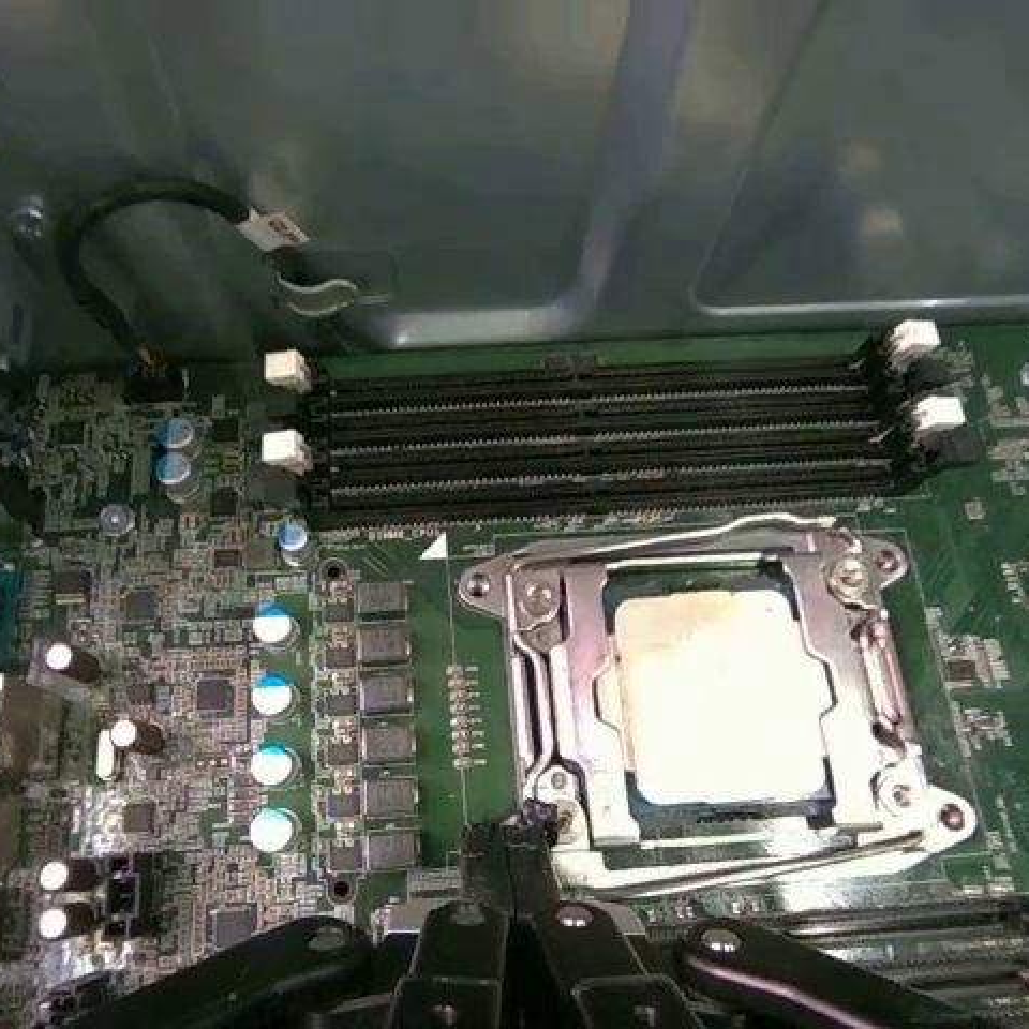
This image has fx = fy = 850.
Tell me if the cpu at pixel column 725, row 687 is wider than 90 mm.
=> No.
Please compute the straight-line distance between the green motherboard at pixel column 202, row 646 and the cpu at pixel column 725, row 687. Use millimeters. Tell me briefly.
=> It comes to 114 mm.
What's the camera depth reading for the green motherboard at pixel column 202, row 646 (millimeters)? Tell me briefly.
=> Close to 188 mm.
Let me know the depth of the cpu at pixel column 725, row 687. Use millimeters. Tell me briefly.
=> Around 179 mm.
